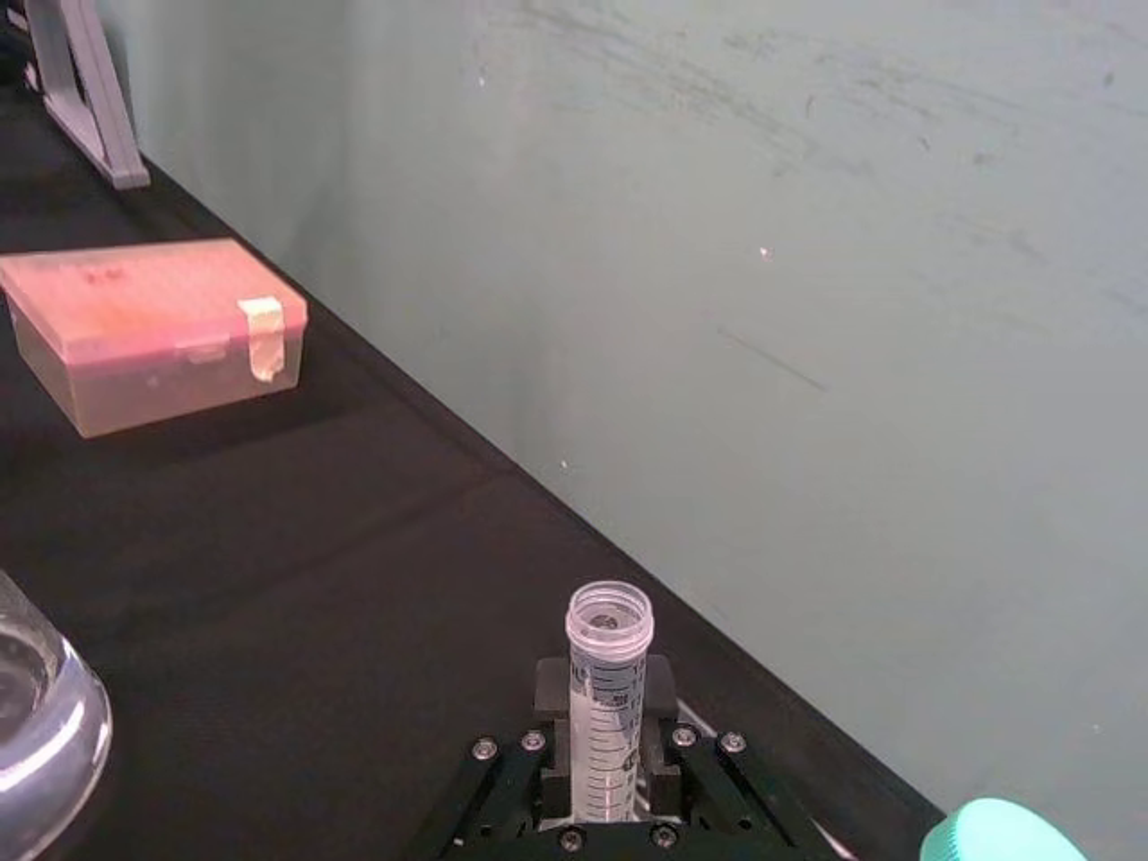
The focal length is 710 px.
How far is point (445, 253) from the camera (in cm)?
93.7
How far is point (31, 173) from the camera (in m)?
0.523
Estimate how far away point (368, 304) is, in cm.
108.6
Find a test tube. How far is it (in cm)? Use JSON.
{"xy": [608, 689], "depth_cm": 14.5}
